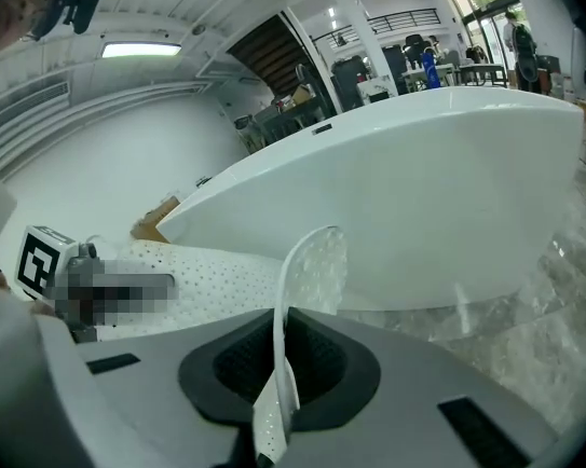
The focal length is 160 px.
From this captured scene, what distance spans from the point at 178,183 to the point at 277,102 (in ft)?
8.293

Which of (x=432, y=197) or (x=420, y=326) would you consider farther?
(x=420, y=326)

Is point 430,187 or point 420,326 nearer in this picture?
point 430,187

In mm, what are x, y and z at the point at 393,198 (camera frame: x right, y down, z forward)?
(179, -61, 265)

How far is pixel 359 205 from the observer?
0.972ft

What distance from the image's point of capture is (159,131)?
7.282 ft

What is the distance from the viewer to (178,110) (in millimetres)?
2548

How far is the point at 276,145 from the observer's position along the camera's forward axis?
2.929ft

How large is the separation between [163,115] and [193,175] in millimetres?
1456

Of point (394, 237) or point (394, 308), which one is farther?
point (394, 308)

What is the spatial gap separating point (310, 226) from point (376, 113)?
0.710 m

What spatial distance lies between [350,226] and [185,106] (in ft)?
14.930

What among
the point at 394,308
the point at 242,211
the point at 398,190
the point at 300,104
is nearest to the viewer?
the point at 398,190

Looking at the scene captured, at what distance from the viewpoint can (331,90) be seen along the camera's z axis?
2.336 metres

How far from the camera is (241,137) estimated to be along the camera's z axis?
4.253 m

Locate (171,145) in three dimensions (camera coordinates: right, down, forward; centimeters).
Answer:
(-238.0, -175.5, 246.1)

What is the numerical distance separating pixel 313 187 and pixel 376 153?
0.405ft

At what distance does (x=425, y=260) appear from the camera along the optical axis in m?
0.331

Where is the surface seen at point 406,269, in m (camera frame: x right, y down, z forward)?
(0.285, 0.089, 0.366)

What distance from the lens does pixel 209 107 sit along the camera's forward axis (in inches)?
130.04

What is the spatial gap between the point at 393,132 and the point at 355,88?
3.192 m

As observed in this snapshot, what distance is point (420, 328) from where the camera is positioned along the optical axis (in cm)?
42.2

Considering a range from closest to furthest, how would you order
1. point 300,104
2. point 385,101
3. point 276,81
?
point 385,101 < point 300,104 < point 276,81
